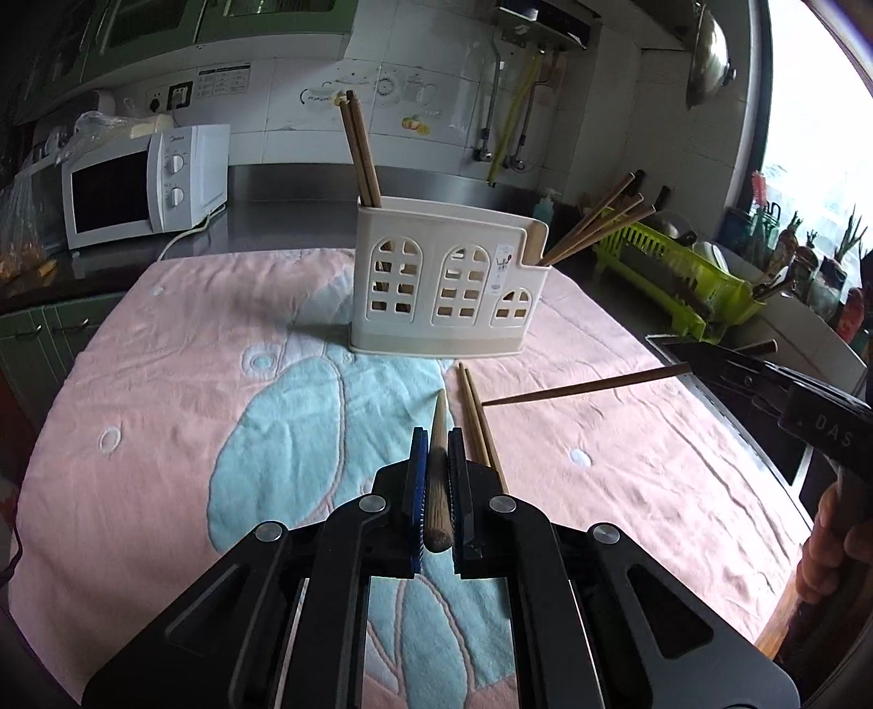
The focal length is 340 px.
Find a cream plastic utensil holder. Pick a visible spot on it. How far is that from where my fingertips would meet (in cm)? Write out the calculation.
Where the fingertips would meet: at (439, 440), depth: about 13.1 cm
Cream plastic utensil holder: at (447, 281), depth: about 30.0 cm
Ahead = object depth - fingertip depth = 30.0 - 13.1 = 16.9 cm
Right of the fingertips: about 0.6 cm
Down from the fingertips: about -9.9 cm
Distance = sqrt(ahead^2 + right^2 + down^2) = sqrt(16.9^2 + 0.6^2 + (-9.9)^2) = 19.6 cm
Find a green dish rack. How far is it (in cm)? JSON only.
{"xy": [723, 291], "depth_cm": 55.1}
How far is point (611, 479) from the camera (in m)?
0.252
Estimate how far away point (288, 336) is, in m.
0.328
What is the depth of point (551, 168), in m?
1.065
